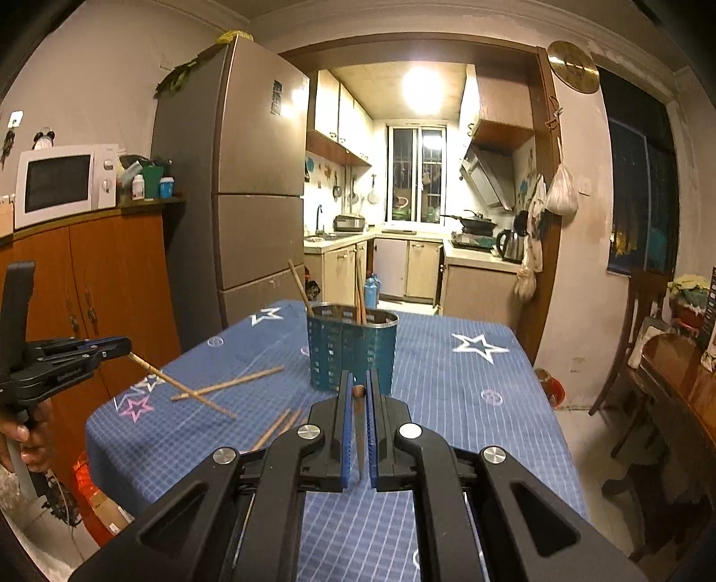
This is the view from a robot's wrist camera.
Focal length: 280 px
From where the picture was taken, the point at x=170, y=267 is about 102.1 centimeters away.
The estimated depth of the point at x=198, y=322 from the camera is 103.1 centimeters.
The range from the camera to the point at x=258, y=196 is 100.2 centimeters.
